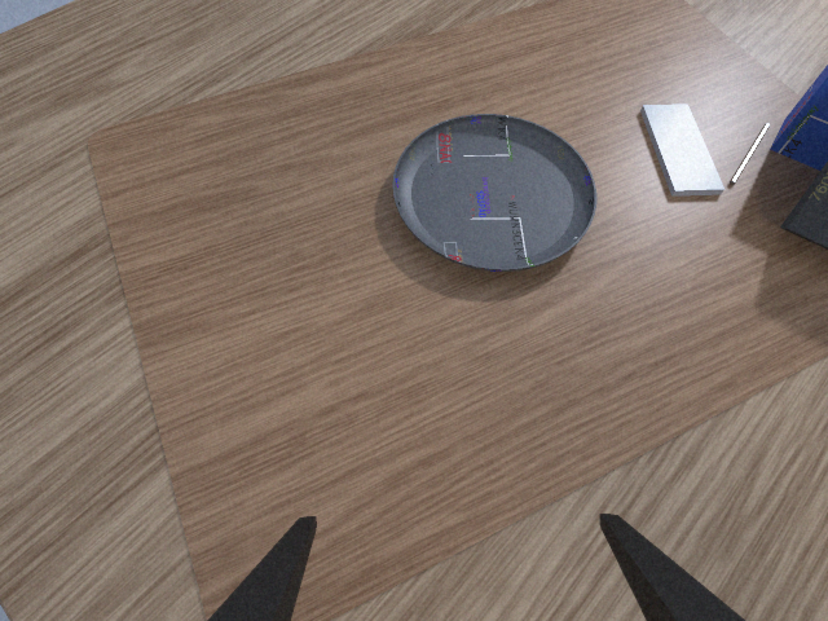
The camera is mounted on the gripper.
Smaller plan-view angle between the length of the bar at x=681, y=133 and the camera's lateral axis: 87 degrees
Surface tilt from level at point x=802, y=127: 90 degrees
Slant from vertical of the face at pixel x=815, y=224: 44 degrees
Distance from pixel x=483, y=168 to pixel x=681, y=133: 15 cm
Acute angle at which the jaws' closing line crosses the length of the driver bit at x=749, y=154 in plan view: 53 degrees
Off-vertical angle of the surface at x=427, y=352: 90 degrees
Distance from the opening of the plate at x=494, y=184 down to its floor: 1 cm
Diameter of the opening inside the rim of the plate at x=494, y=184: 13 cm
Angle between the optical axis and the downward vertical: 29 degrees
